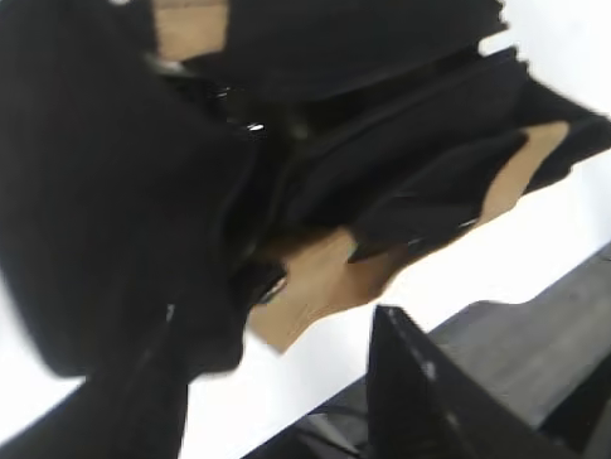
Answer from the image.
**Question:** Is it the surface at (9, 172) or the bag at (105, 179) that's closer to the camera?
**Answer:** Closer: the bag at (105, 179)

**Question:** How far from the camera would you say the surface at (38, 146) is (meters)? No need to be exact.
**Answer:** About 0.24 meters from the camera.

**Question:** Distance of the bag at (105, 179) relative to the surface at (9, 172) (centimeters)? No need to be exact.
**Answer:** I get 8 centimeters.

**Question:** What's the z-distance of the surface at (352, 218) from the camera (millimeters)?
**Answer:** The surface at (352, 218) sits about 219 millimeters away.

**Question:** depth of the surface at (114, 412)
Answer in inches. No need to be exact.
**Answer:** I'd say 3 inches.

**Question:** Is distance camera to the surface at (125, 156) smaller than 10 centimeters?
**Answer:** Nope.

